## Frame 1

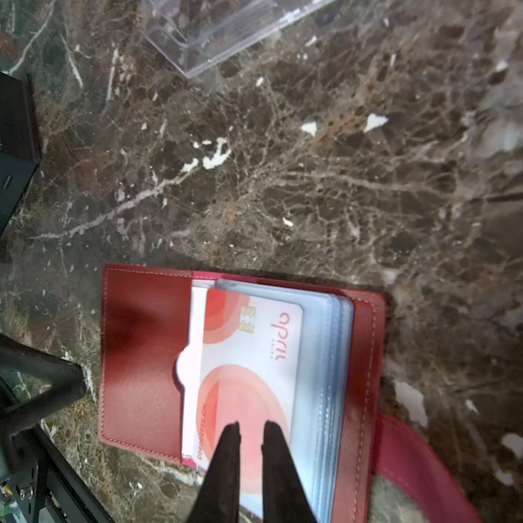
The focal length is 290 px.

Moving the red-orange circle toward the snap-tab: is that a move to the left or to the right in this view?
right
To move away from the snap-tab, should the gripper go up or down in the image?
up
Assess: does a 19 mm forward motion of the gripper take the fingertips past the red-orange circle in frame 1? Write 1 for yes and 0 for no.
0
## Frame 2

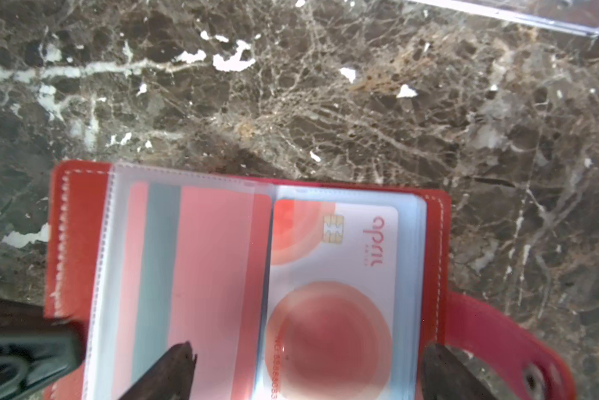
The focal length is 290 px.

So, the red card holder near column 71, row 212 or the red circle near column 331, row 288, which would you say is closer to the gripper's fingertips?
the red circle
